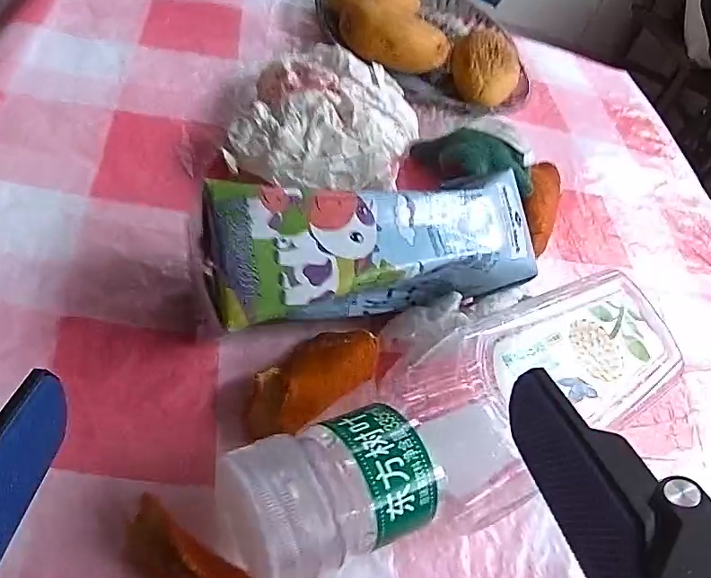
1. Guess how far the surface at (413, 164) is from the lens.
270 mm
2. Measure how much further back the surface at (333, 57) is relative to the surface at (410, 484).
129 mm
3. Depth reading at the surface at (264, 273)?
151 mm
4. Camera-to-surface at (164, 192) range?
212 mm
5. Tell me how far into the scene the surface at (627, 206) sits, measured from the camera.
321 mm
